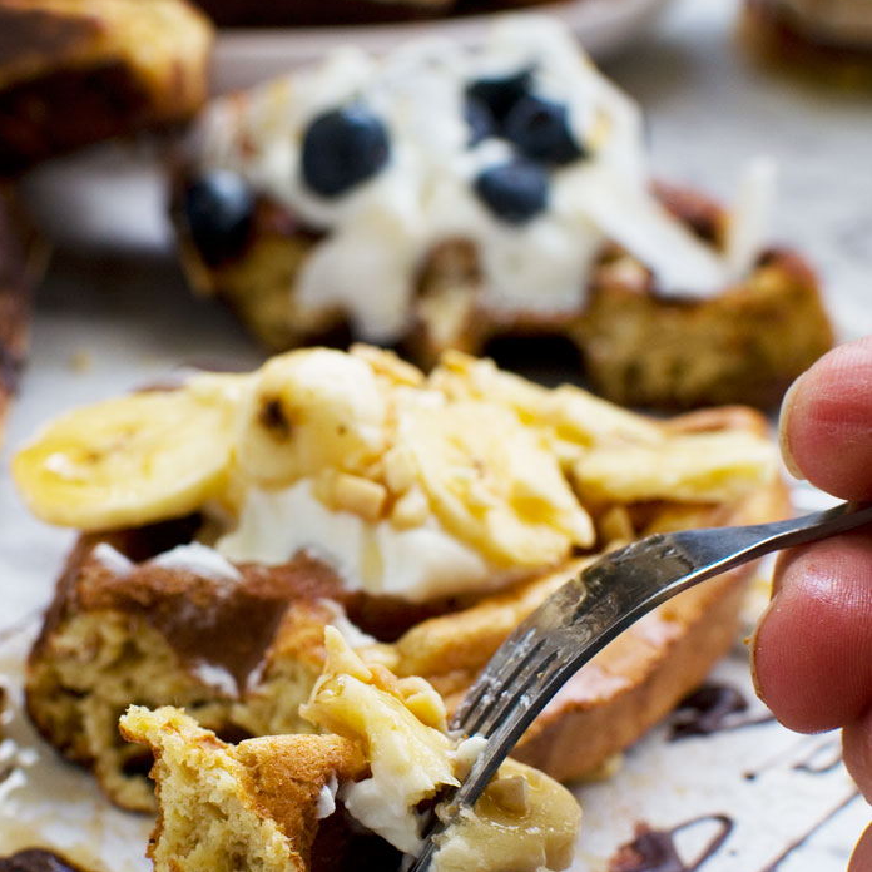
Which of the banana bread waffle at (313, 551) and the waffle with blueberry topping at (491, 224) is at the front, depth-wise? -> The banana bread waffle is nearer the lens.
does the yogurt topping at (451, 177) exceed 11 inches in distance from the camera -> yep
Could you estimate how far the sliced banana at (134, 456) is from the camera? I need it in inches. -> About 14.2 inches.
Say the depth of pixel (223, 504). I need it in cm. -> Depth: 36.2 centimetres.
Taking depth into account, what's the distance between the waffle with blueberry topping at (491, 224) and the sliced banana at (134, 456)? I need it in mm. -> About 104 millimetres, straight-line.
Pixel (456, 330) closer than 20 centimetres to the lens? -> nope
